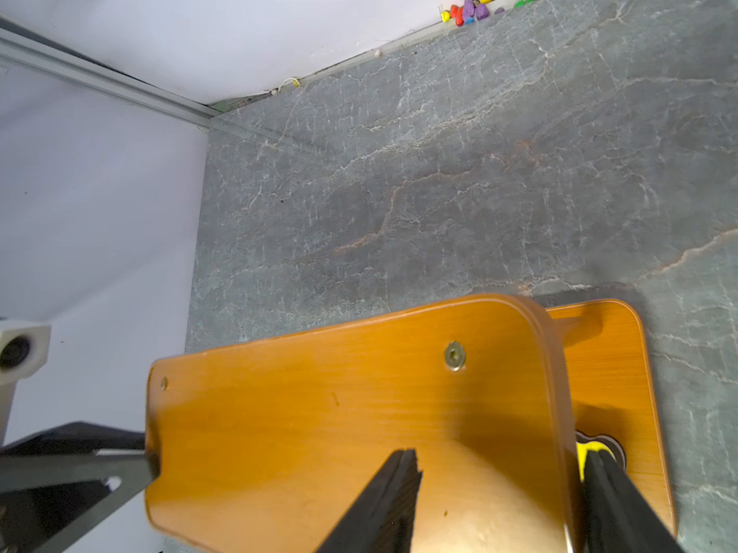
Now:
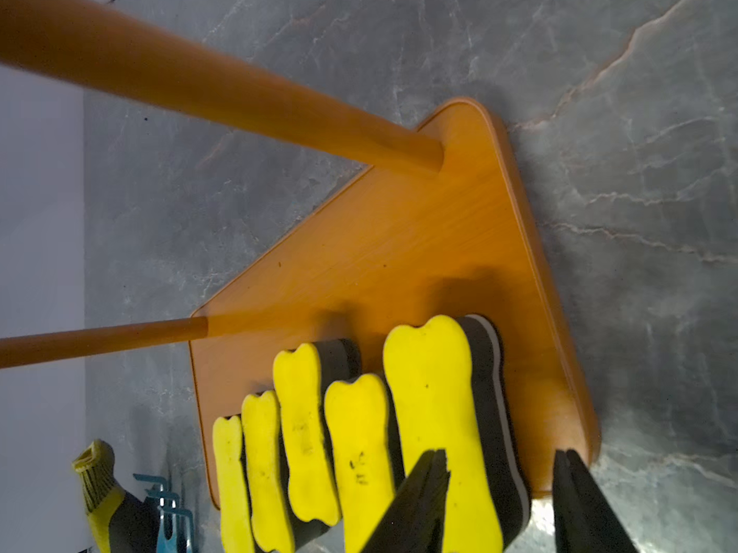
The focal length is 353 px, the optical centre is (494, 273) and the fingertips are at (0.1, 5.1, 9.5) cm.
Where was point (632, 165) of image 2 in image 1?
[682, 322]
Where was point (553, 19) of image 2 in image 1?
[636, 230]
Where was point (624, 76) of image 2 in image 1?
[678, 273]
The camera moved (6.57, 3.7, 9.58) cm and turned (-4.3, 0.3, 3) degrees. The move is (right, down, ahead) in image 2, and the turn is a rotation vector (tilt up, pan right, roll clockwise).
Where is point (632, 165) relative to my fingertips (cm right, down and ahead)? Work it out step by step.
In image 1: (682, 322)
Lens distortion: small, but non-square pixels can throw off triangulation
Depth ≈ 11.1 cm
Right of the camera ≈ 4.3 cm
Down from the camera ≈ -3.2 cm
From the fingertips = (right, down, depth) − fingertips = (4.3, -3.2, 11.1) − (0.1, 5.1, 9.5) = (4.2, -8.3, 1.6) cm
Is that point where the fingertips would close? no
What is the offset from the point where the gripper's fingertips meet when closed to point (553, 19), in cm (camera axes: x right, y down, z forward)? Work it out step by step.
In image 1: (636, 230)
Lens distortion: small
Without the rotation = (636, 230) rotated by (4.3, -0.3, -3) degrees = (633, 195)
Shift in y = 195 − 19 = 176 px
Pixels from centre = 195 − 273 = -78 px
Depth = (focal length × move down − pixels from centre × move ahead) ÷ shift = (353 × 3.7 − (-78) × 9.58) ÷ 176 = (1306.1 − (-747.24)) ÷ 176 = 2053.34 ÷ 176 = 11.7 cm
Right of the camera ≈ 1.9 cm
Down from the camera ≈ -7.9 cm
From the fingertips = (right, down, depth) − fingertips = (1.9, -7.9, 11.7) − (0.1, 5.1, 9.5) = (1.8, -13.0, 2.2) cm
Is that point where the fingertips would close? no
